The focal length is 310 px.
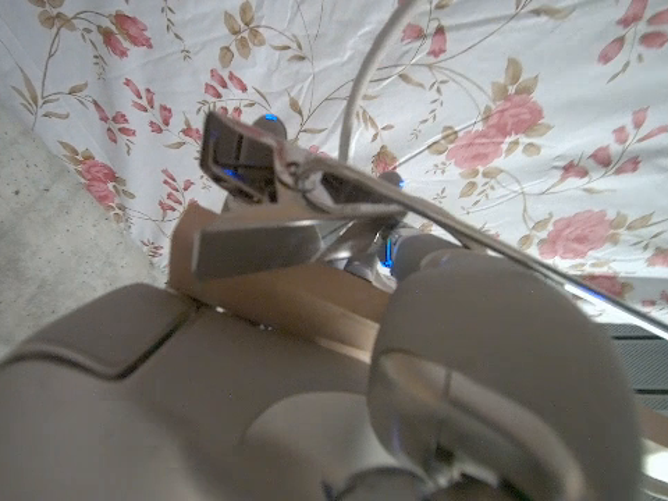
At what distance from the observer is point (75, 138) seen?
0.393 m

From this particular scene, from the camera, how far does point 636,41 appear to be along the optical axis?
0.322 m

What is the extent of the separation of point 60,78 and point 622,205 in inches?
27.80

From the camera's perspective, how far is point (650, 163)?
0.397m

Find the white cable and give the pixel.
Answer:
(368, 77)

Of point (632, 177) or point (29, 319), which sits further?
point (29, 319)

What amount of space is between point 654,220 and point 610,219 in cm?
4.9

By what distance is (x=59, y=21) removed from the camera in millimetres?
304

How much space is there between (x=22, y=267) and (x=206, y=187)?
0.350m

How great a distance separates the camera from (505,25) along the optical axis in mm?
315

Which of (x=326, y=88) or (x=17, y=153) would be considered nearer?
(x=326, y=88)

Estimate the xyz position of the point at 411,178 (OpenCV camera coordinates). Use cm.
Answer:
(9.6, -8.5, 41.8)

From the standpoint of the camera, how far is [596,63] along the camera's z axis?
0.333m

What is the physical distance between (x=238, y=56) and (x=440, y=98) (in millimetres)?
223

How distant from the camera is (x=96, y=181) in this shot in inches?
17.29

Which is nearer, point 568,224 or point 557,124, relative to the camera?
point 557,124

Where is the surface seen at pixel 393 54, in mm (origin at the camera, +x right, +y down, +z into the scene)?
(57, -184, 330)

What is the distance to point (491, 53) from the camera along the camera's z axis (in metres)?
0.328
